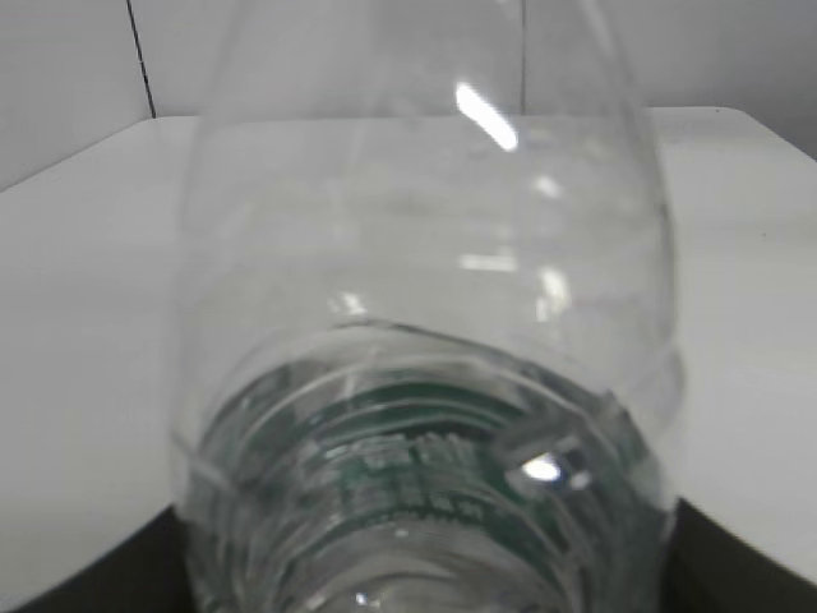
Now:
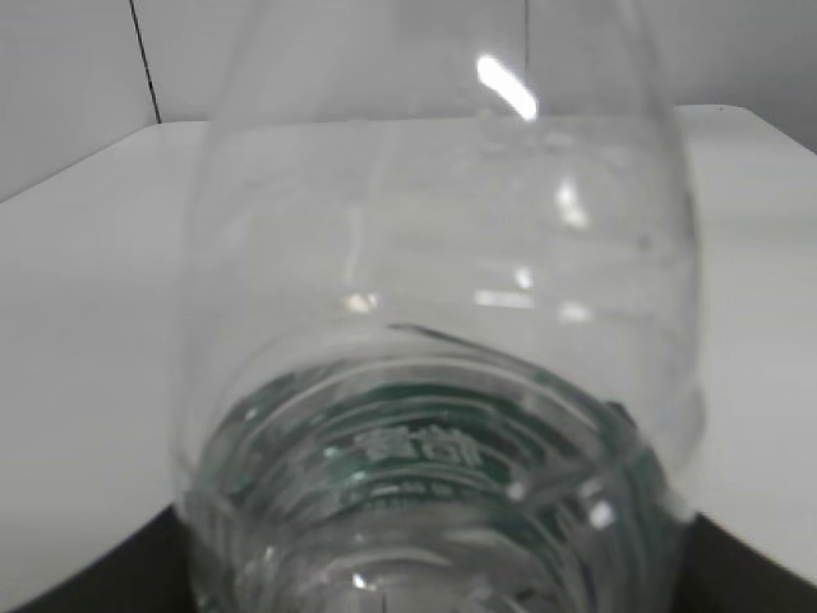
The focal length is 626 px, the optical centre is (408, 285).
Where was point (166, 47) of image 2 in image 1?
[161, 41]
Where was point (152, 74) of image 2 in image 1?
[147, 68]
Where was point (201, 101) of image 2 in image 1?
[195, 96]
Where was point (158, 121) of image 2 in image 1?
[153, 116]
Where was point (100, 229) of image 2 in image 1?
[94, 223]
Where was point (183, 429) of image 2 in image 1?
[180, 425]
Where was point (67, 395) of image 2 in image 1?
[62, 390]
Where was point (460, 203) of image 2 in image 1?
[456, 202]
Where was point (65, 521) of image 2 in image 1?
[62, 517]
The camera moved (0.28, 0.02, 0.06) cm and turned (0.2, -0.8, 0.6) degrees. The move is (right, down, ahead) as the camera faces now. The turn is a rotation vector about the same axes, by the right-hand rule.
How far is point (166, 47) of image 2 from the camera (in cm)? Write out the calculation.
In image 1: (161, 41)
Lens distortion: small
Without the rotation = (161, 41) rotated by (-0.2, 0.8, -0.6) degrees = (169, 47)
Parallax in x = 169 − 166 = 3 px, too small to triangulate
Depth by eye ≈ 66.6 cm
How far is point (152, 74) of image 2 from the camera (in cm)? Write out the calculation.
In image 1: (147, 68)
Lens distortion: small
Without the rotation = (147, 68) rotated by (-0.2, 0.8, -0.6) degrees = (155, 74)
Parallax in x = 155 − 152 = 3 px, too small to triangulate
Depth by eye ≈ 67.9 cm
